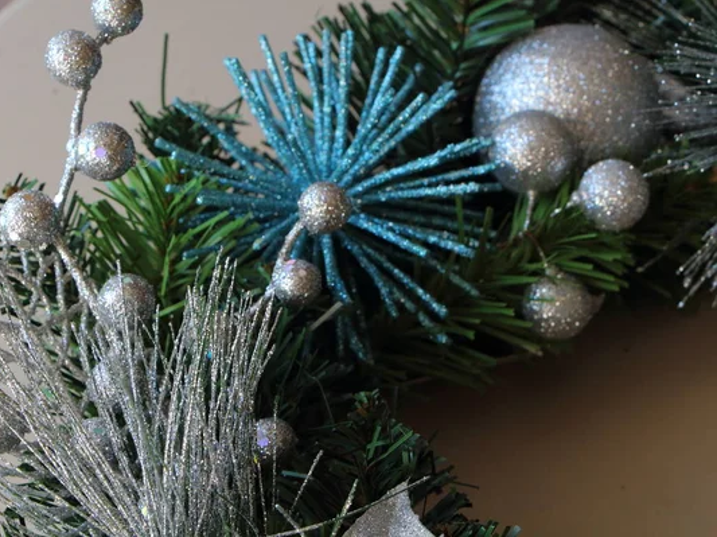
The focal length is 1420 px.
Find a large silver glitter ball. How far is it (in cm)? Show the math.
Location: (575, 90)
Opposite edges: (488, 69), (655, 108)
Span in the image = sqrt((655 - 488)^2 + (108 - 69)^2) = 171 px
Actual span: about 6.0 cm
Depth = focal length * actual span / span in the image = 1420 * 6.0 / 171 = 49.8 cm
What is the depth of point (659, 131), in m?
0.508
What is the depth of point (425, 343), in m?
0.472
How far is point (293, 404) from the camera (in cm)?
42.0
